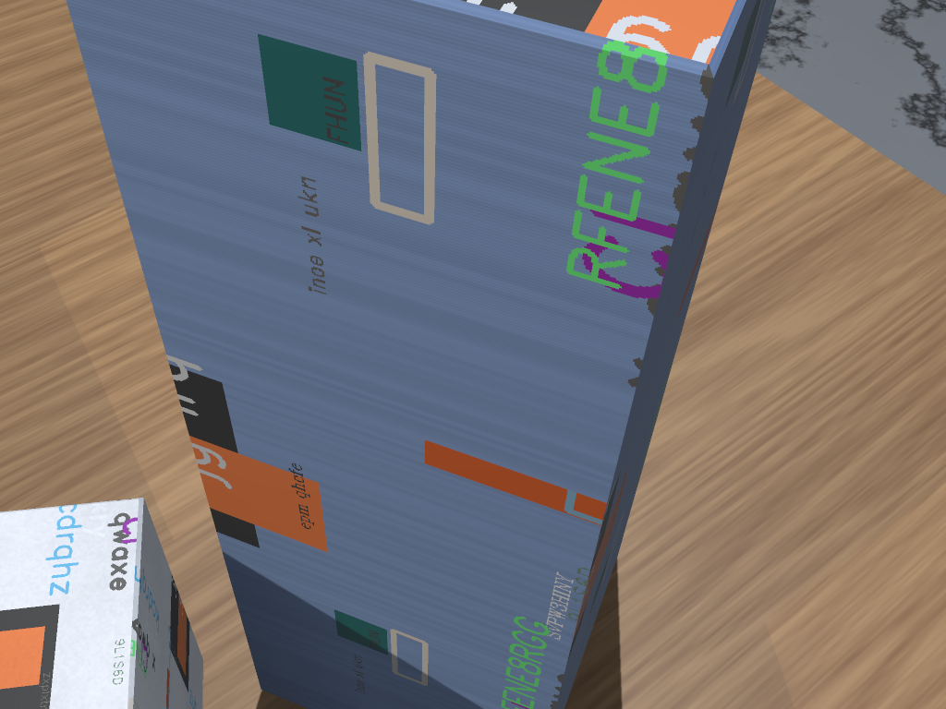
Report the depth value at the spot at (302,608).
The depth is 22.7 cm.
Which is nearer in depth, the spot at (127,438) or the spot at (208,387)?
It looks like the spot at (208,387) is nearer.
Which would the camera see as farther away: the spot at (163,534) or the spot at (93,699)?
The spot at (163,534) is further.
Checking: how far is the spot at (132,529) from my camera right now?
Roughly 21.4 cm from the viewpoint.
